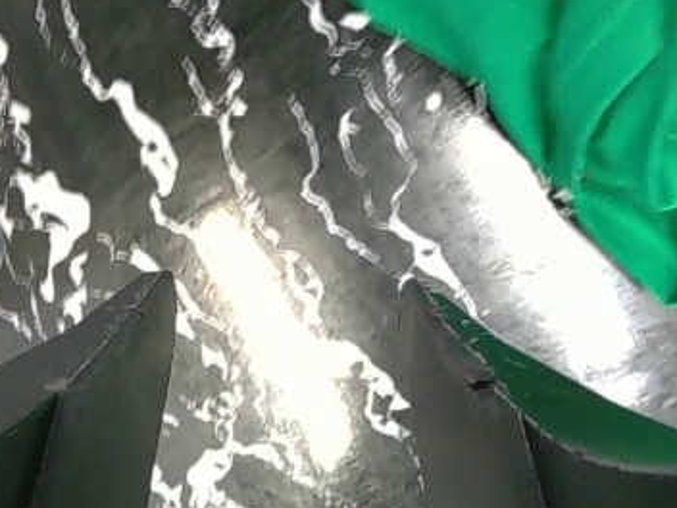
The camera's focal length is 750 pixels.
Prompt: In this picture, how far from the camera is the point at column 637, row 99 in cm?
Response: Looks like 27.7 centimeters.

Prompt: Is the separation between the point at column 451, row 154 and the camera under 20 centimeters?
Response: no

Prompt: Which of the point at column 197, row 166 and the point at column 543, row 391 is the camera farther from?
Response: The point at column 197, row 166 lies farther out.

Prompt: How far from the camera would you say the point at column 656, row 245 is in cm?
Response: The camera is 32.0 centimeters from the point at column 656, row 245.

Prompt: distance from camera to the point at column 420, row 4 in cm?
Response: That's 28.6 centimeters.

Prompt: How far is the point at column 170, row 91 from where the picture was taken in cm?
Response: Around 32.0 centimeters.

